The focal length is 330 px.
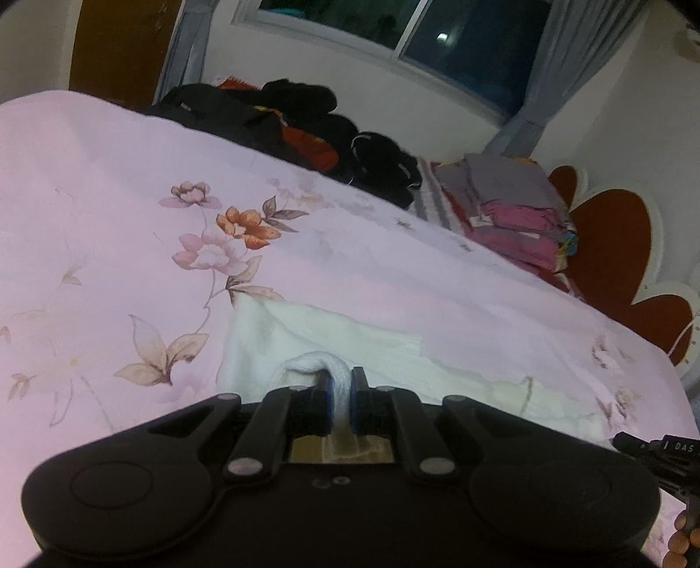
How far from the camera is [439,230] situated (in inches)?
17.75

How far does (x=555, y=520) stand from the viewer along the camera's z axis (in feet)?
0.12

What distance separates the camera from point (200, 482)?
0.05 meters

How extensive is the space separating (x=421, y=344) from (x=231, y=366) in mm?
157

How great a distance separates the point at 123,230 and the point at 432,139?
5.797ft

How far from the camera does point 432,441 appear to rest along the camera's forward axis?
71 millimetres

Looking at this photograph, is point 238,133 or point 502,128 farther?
point 502,128

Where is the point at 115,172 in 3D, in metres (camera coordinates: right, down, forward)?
(-0.227, -0.125, 0.251)

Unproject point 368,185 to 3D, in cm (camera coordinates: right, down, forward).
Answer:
(8.2, -36.0, 100.7)

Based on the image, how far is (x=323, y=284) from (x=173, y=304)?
0.12 metres

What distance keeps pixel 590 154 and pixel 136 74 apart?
8.804ft

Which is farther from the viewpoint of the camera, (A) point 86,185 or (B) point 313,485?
(A) point 86,185

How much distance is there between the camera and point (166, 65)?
46.63 inches

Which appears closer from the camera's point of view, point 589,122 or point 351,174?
point 351,174

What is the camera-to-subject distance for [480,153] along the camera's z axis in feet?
4.89

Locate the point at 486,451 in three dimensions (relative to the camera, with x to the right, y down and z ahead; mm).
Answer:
(32, 35, 63)

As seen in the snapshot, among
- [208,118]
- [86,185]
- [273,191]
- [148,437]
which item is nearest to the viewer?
[148,437]

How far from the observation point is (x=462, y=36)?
4.060 feet

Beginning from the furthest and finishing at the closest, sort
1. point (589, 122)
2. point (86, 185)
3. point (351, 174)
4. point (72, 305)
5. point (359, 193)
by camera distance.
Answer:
1. point (589, 122)
2. point (351, 174)
3. point (359, 193)
4. point (86, 185)
5. point (72, 305)

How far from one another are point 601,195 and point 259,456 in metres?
1.80

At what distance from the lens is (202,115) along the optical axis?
0.77 m

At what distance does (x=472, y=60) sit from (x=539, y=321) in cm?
167.9

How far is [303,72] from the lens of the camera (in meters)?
1.40
